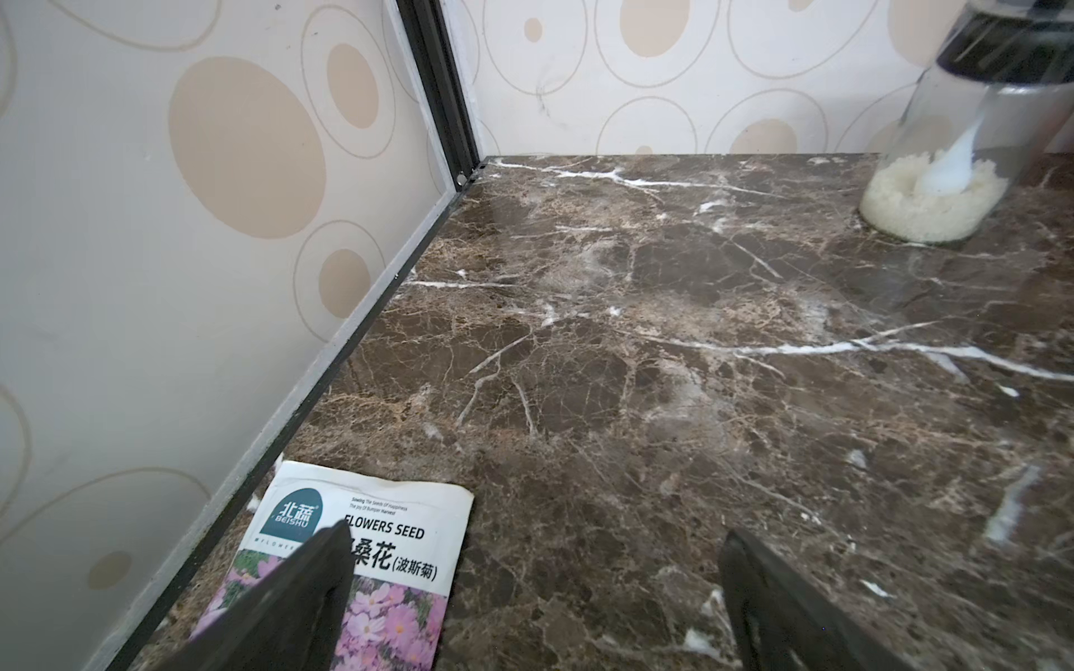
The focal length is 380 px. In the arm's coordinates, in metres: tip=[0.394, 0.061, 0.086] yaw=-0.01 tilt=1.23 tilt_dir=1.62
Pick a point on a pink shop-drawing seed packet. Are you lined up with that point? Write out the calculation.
Pink shop-drawing seed packet: at (404, 518)
Where the gripper would land if it went straight down: (561, 608)
Error right in the picture ≈ -0.070 m
Error up in the picture ≈ 0.033 m
Picture right, in the arm's axes = (cos(yaw), sin(yaw)) = (cos(-0.01), sin(-0.01)) = (1.000, -0.010)
Picture up, in the arm's axes = (-sin(yaw), cos(yaw)) = (0.010, 1.000)
Move = error right × picture right + error up × picture up = -0.070 × (1.000, -0.010) + 0.033 × (0.010, 1.000) = (-0.070, 0.034) m
Goal = tip + move = (0.394, 0.061) + (-0.070, 0.034) = (0.324, 0.095) m
Distance to move = √((-0.070)² + 0.034²) = 0.078 m
Lined up (within 0.02 m)? 0.078 ≥ 0.02, so no
